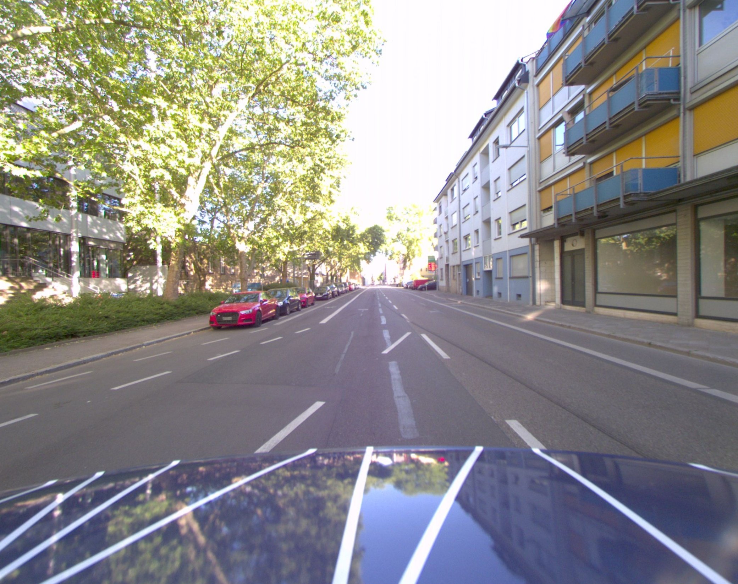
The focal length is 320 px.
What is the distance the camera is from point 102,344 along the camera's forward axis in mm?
9834

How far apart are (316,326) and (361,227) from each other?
3897 centimetres

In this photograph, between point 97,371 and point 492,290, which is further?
point 492,290

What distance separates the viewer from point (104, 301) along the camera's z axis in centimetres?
1224

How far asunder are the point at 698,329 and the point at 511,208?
1306cm

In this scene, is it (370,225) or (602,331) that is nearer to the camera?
(602,331)

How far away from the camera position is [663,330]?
9202 millimetres

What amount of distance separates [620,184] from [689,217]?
1.90m

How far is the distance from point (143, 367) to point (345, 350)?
4509mm

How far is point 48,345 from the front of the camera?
8.73 m

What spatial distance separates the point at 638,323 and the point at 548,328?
8.72 feet

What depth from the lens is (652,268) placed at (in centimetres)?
1266

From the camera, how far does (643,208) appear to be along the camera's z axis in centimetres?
940

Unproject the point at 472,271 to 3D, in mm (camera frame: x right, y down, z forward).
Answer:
(9699, -1963, 29935)

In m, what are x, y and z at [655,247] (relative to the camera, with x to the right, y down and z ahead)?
(11.32, -1.76, 12.63)

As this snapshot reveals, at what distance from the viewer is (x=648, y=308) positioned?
10.3 meters

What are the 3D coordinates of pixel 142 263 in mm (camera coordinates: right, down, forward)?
(-28850, -3687, 41365)

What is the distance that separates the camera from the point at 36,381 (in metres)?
6.40

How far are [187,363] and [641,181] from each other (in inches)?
502

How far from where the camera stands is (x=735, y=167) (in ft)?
25.3

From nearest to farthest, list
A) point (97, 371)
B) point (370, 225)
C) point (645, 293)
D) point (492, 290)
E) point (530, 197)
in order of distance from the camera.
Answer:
point (97, 371), point (645, 293), point (530, 197), point (492, 290), point (370, 225)

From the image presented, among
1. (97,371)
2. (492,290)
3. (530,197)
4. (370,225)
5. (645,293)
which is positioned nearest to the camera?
(97,371)

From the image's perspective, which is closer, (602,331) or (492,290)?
(602,331)
